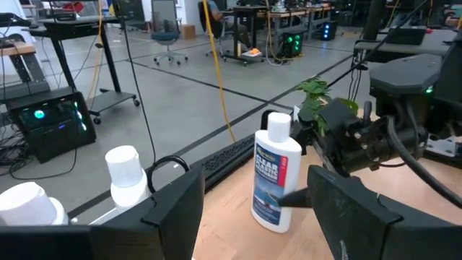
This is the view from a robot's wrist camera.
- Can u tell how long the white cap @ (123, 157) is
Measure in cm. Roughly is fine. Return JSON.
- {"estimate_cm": 4}
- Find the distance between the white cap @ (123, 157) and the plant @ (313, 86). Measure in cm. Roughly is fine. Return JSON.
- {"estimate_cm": 44}
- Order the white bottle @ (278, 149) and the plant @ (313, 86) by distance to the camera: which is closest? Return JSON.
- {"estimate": "white bottle"}
